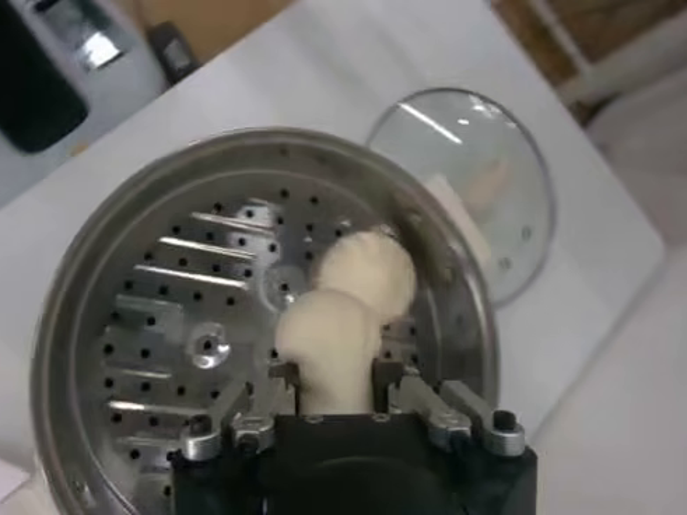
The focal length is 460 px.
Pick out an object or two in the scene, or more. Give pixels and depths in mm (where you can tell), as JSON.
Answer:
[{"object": "baozi", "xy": [330, 343]}, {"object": "perforated tray", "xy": [165, 329], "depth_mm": 326}]

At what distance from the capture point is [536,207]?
63.1cm

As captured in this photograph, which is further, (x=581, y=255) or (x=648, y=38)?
(x=648, y=38)

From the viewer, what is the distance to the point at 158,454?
12.37 inches

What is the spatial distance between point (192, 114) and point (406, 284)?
0.32m

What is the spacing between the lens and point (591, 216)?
0.67 meters

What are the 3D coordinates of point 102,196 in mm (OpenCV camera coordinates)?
(-248, -63, 461)

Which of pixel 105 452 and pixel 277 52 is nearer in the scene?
pixel 105 452

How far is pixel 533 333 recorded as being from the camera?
2.004 feet

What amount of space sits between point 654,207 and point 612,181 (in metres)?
0.23

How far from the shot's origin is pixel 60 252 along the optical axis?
1.445 ft

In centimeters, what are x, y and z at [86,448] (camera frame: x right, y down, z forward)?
(-17.3, 12.8, 29.6)

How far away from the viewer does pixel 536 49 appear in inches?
62.59

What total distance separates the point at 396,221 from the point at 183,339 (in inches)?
7.41

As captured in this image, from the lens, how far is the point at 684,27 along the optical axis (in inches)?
41.90

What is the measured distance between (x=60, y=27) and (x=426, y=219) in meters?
1.04

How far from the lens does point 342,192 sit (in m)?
0.39

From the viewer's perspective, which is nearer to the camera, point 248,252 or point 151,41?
point 248,252
